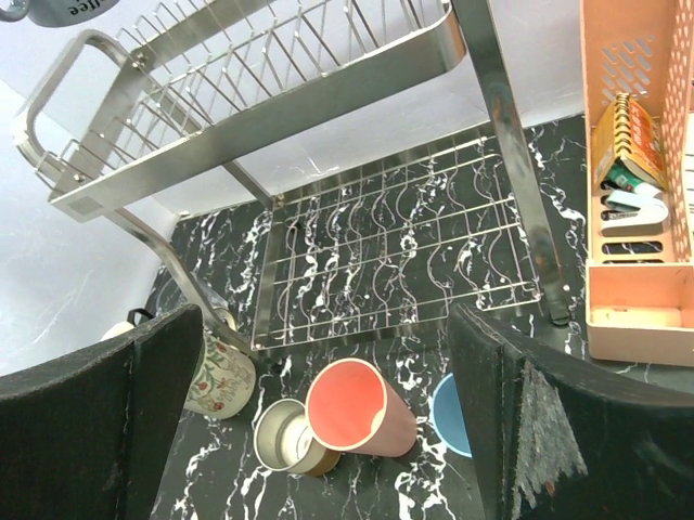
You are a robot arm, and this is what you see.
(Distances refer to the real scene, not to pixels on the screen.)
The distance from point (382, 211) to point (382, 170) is 8.8 cm.
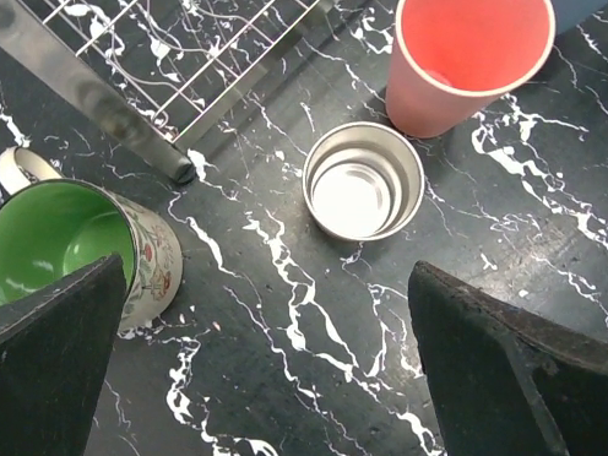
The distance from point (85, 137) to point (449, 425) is 37.8 cm.
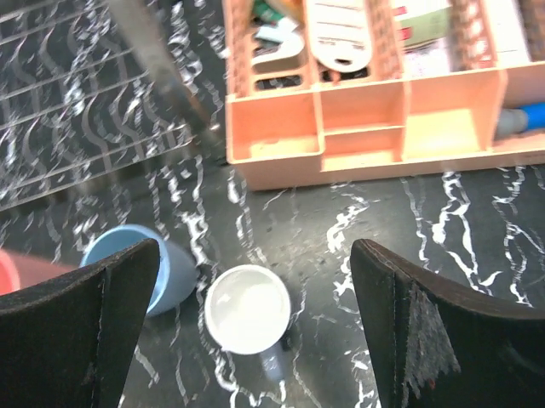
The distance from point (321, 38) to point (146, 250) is 34.3 cm.
